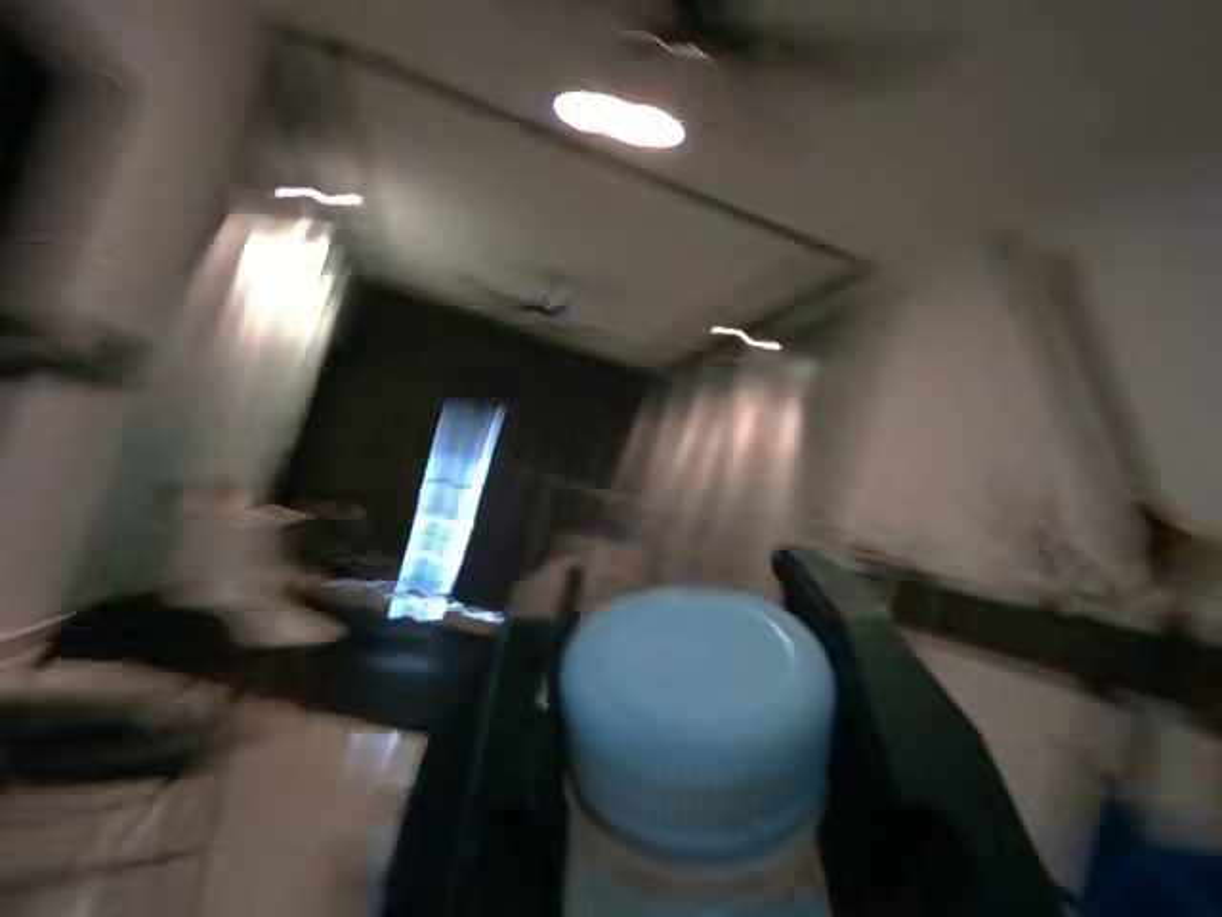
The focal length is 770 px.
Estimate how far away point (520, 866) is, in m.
0.071
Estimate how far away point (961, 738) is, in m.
0.074
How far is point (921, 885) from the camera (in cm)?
7.3
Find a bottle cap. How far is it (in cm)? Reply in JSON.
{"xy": [697, 698], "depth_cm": 7.3}
